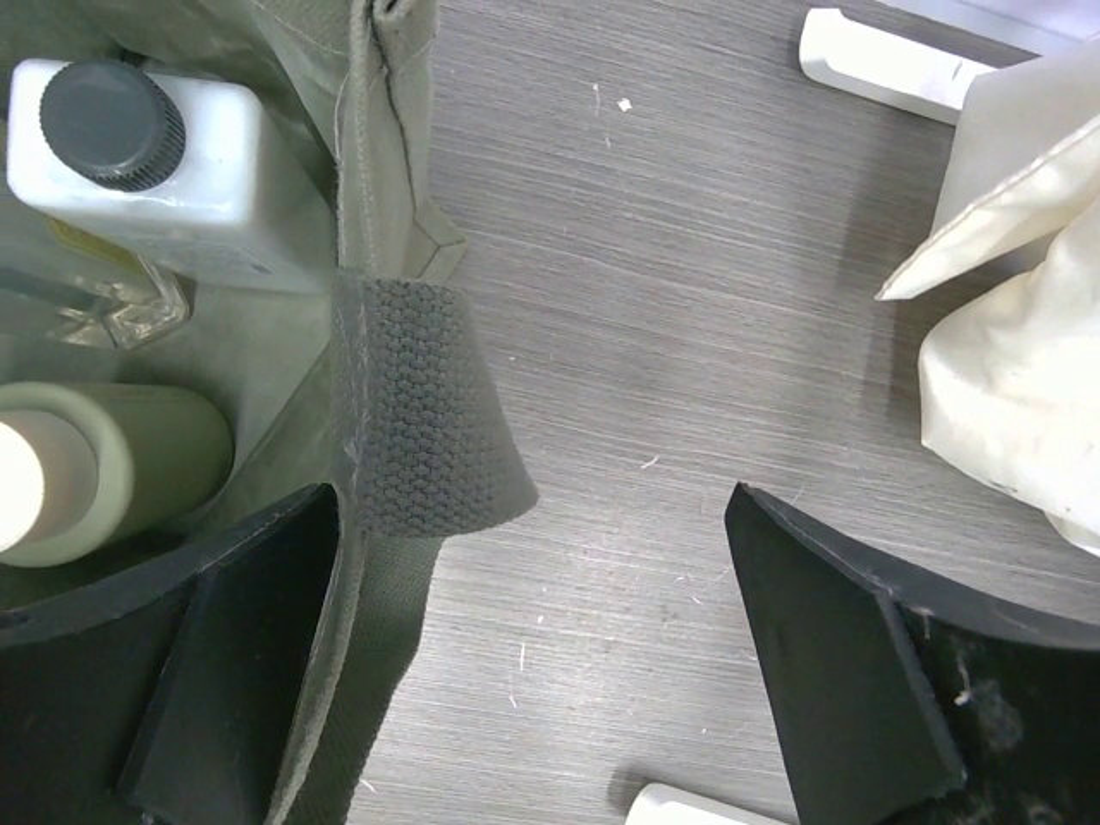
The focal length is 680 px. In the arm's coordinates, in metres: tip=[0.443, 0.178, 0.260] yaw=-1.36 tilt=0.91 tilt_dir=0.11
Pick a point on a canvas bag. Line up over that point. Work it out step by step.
Canvas bag: pixel (1009, 391)
Where the gripper would land: (480, 463)
Error right in the image ≈ 0.257 m
Error up in the image ≈ 0.038 m
Image right, in the arm's axes = (cos(yaw), sin(yaw)) = (cos(-1.36), sin(-1.36)) = (0.209, -0.978)
Image up, in the arm's axes = (-sin(yaw), cos(yaw)) = (0.978, 0.209)
Move = error right · image right + error up · image up = 0.257 · (0.209, -0.978) + 0.038 · (0.978, 0.209) = (0.091, -0.243) m
Goal = tip + move = (0.443, 0.178) + (0.091, -0.243) = (0.534, -0.065) m
Length of the move = √(0.091² + (-0.243)²) = 0.259 m
Lined up already (within 0.02 m)? 0.259 ≥ 0.02, so no
